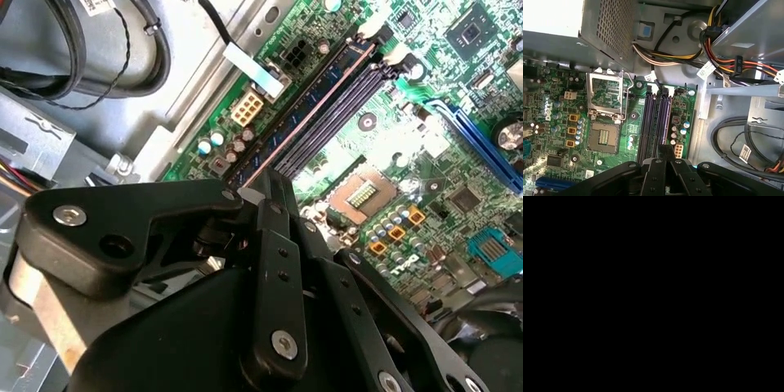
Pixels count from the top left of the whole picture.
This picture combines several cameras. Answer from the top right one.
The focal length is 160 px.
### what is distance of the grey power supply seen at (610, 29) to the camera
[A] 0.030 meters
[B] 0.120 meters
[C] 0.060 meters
B

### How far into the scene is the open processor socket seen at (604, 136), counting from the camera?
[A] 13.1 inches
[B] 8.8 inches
B

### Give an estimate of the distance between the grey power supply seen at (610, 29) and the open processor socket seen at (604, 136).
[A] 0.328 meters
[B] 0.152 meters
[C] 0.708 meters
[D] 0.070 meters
B

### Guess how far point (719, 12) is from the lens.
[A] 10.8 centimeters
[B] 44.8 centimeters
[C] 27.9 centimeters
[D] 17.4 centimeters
D

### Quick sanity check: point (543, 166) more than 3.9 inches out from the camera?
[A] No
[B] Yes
B

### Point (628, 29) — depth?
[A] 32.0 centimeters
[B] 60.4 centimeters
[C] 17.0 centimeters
C

